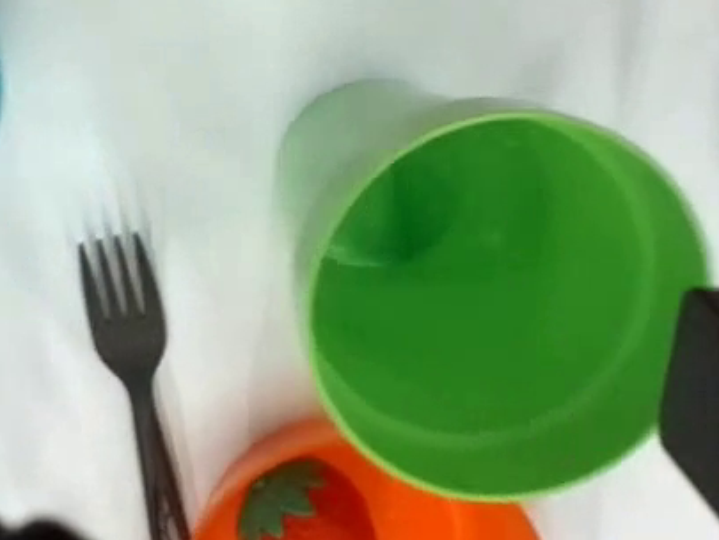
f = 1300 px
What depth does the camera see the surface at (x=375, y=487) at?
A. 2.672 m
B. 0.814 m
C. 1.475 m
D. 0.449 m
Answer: D
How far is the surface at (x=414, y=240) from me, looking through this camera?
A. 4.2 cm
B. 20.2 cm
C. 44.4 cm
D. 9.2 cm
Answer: C
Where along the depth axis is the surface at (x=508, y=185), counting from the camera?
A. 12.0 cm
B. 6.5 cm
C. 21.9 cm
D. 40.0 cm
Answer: D
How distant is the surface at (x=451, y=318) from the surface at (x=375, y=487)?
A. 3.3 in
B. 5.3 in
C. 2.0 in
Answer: A
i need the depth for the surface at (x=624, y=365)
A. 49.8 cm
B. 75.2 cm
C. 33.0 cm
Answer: C
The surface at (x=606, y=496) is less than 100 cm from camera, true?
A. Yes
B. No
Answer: A
